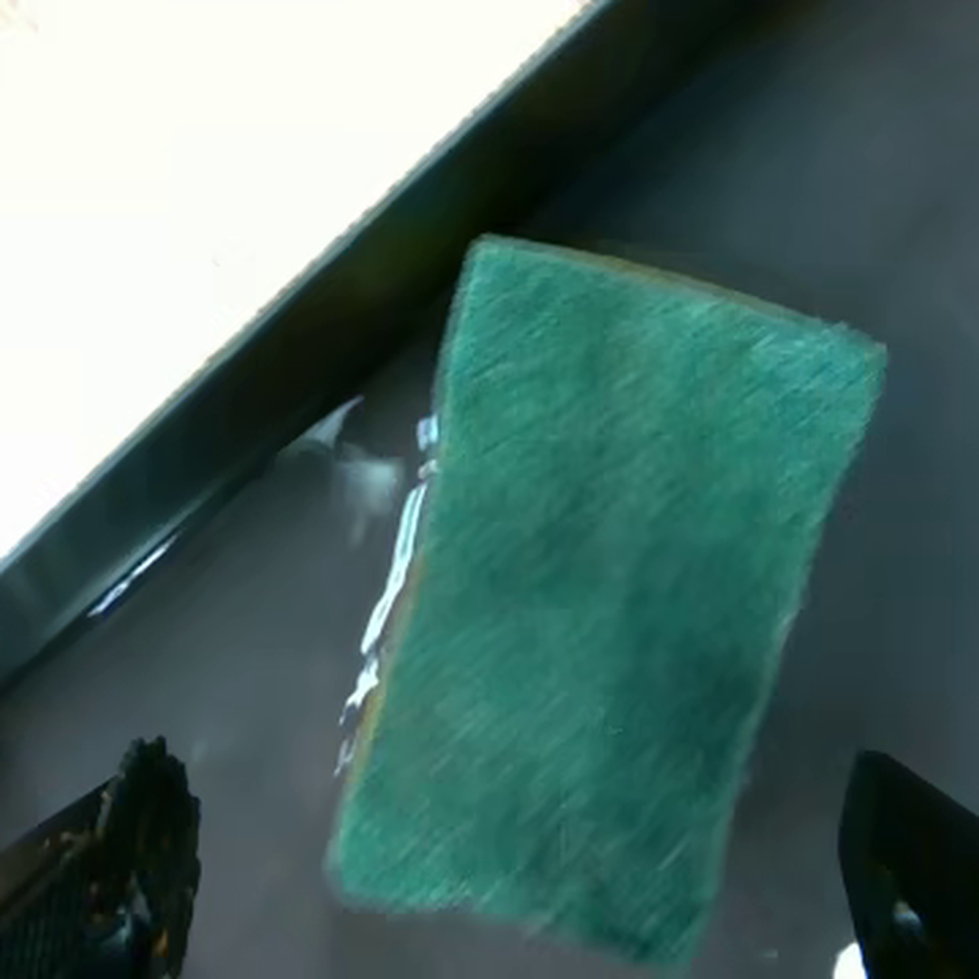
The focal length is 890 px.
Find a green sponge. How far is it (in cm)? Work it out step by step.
Location: (659, 406)
Edges: (532, 927), (682, 281)
Size in pixels = √((682 - 532)² + (927 - 281)²) = 663 px
Real size ≈ 9.0 cm
Depth = focal length × real size / size in pixels = 890 × 9.0 / 663 = 12.1 cm
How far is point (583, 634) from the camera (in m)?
0.116
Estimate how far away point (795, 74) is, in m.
0.130
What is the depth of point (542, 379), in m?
0.110
